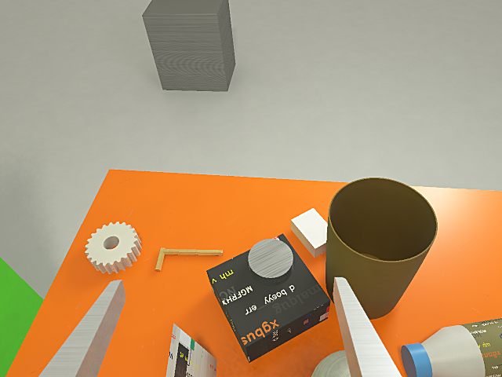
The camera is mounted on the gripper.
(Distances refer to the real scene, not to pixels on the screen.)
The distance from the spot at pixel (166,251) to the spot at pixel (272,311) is 151 mm.
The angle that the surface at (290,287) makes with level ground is 0°.
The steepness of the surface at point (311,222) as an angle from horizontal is 0°.
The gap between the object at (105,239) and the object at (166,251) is 22 mm.
